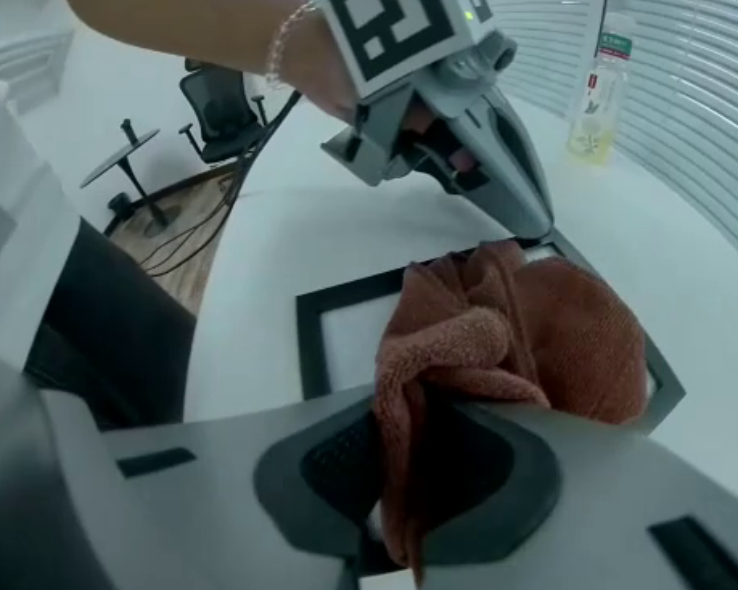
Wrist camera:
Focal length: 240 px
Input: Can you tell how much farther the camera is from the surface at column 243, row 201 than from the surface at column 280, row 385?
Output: 124 millimetres
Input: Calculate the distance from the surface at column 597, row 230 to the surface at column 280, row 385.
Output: 284 millimetres
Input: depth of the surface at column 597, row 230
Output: 159 millimetres
